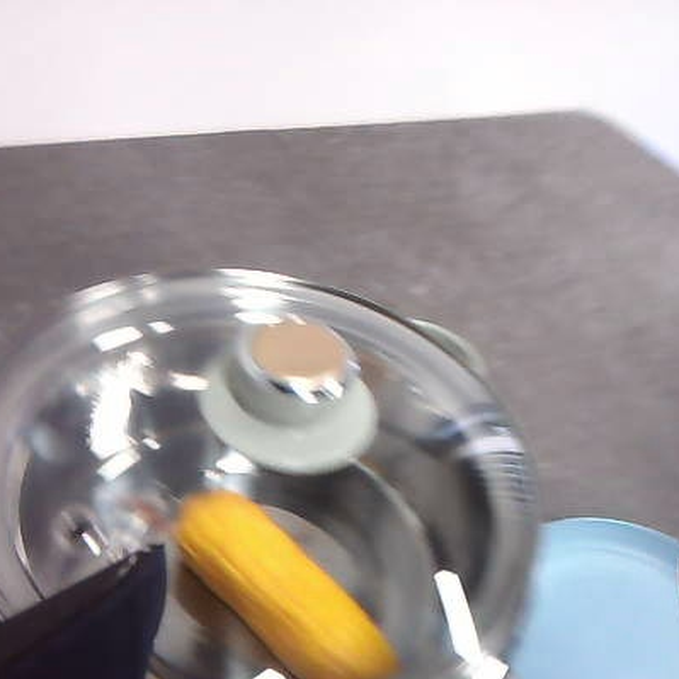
### Which side would I find the corn at (283, 587) on relative to my fingers, left or right?
A: left
B: right
A

### Which way in the onboard image, up or down, gets the tool pointing at the corn at (283, 587)?
A: up
B: down
B

### From the fingertips, how far forward (along the gripper axis) is the corn at (283, 587)?
A: 18.7cm
B: 31.7cm
A

